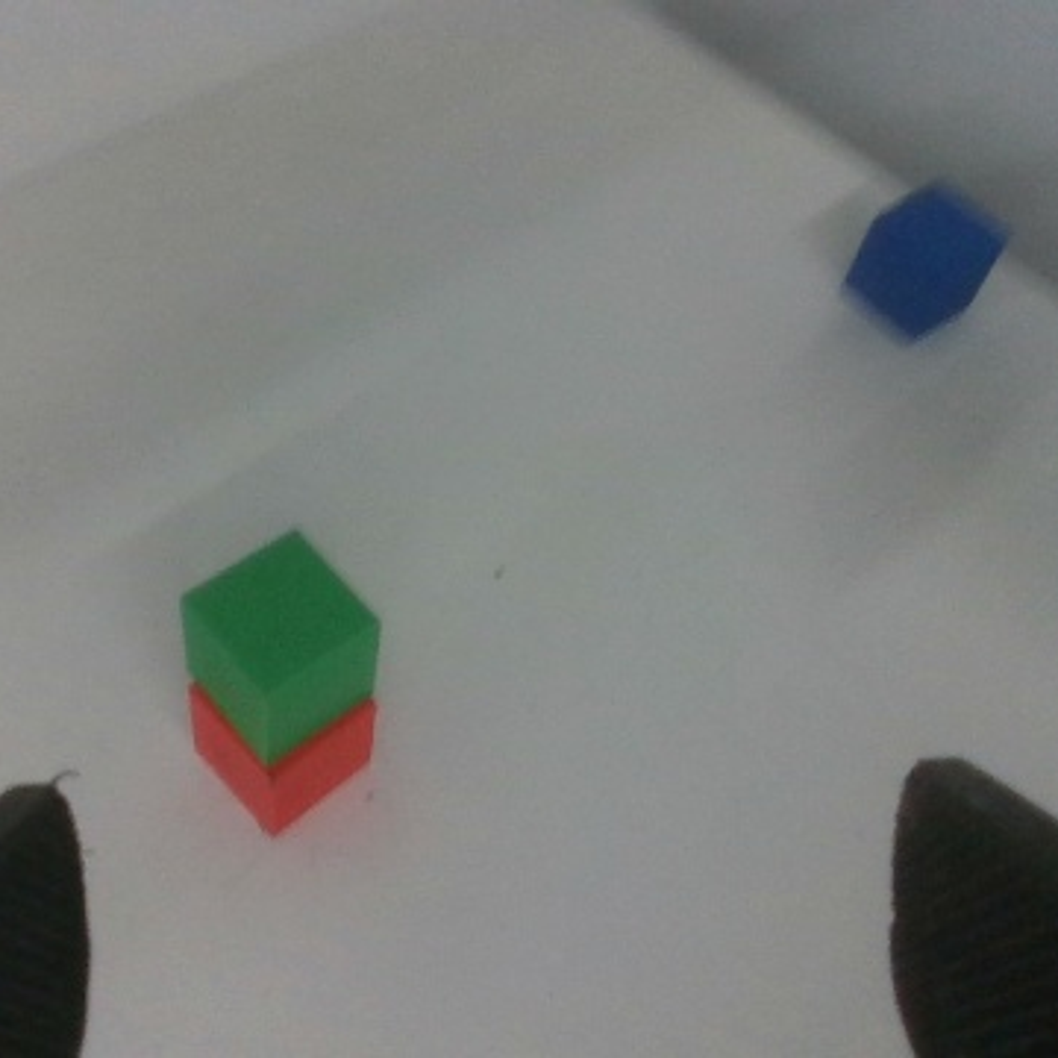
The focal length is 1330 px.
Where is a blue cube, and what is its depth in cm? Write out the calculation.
Location: (924, 257)
Opposite edges: (880, 216), (969, 305)
Apparent span = sqrt((969 - 880)^2 + (305 - 216)^2) = 126 px
Actual span ≈ 6.7 cm
Depth = focal length * actual span / apparent span = 1330 * 6.7 / 126 = 70.7 cm
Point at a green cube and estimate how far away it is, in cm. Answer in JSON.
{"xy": [280, 624], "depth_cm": 43.6}
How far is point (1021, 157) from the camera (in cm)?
86.4
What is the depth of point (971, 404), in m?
0.68
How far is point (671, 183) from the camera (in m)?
0.76
